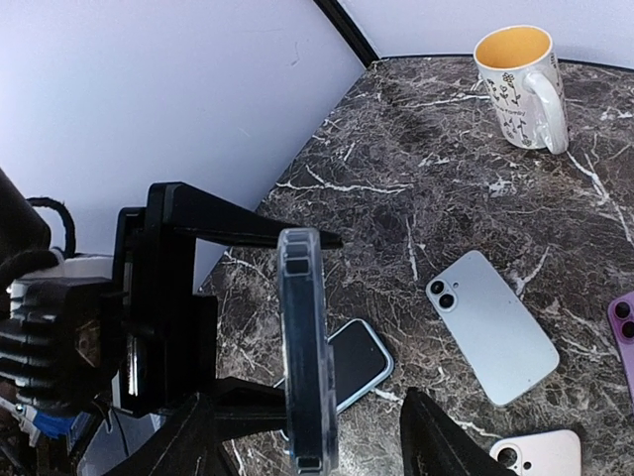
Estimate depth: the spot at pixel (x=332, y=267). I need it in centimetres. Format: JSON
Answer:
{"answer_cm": 43.6}
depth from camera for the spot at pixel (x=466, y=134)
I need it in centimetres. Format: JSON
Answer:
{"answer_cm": 40.2}
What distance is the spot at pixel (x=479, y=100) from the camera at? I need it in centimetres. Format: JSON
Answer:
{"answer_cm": 41.3}
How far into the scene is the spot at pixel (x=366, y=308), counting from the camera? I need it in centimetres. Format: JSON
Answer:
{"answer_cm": 37.1}
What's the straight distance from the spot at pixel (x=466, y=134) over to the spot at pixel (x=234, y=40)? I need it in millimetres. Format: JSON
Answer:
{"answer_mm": 445}
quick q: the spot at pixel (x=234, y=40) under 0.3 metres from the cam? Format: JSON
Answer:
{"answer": false}
